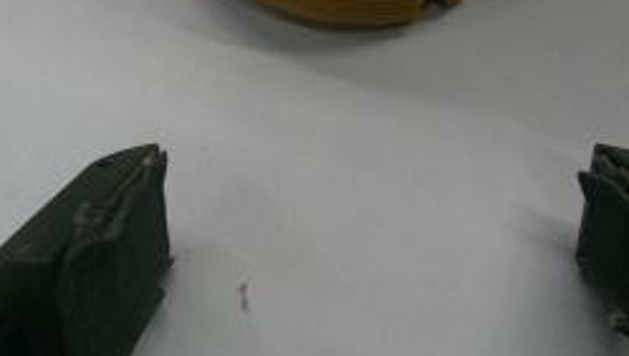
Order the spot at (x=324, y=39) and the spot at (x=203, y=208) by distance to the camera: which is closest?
spot at (x=203, y=208)
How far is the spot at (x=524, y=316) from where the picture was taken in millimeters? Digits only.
99
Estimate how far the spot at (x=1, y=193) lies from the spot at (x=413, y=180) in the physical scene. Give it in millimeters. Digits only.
85
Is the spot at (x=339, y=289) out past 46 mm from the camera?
yes
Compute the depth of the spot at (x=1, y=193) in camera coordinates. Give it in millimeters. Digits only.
115
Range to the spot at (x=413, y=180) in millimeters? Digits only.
115
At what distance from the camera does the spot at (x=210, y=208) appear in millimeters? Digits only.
112
